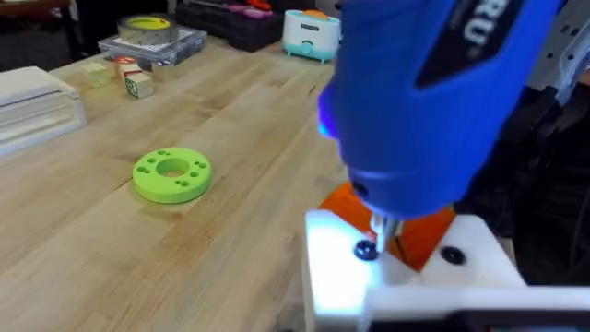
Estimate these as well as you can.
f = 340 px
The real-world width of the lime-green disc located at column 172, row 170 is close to 8.5 centimeters.
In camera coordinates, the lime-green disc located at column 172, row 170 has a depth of 41.7 centimeters.
